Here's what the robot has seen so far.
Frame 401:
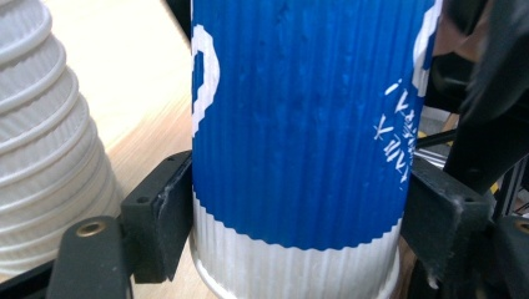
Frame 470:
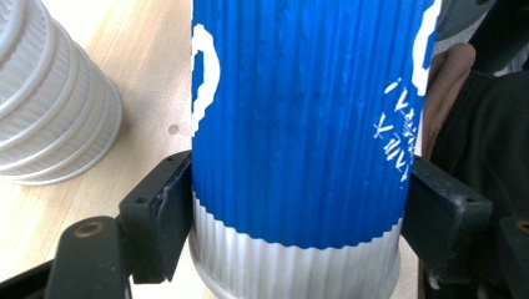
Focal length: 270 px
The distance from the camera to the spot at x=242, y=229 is 0.062 m.
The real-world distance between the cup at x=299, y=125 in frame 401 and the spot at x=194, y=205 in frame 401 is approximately 0.040 m.
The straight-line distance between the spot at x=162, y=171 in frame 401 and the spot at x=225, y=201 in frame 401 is 0.025 m.
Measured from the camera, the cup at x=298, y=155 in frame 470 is 0.054 m away.
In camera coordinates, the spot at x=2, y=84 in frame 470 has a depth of 0.091 m.
